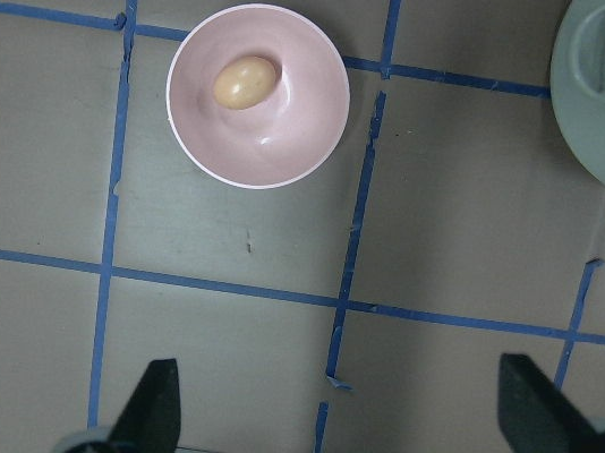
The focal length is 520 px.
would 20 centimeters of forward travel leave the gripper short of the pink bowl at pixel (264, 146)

yes

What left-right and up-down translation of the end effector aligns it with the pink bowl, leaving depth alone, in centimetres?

left: 4.1, then up: 5.6

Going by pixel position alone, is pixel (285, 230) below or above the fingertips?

above

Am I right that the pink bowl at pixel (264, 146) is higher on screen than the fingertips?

yes

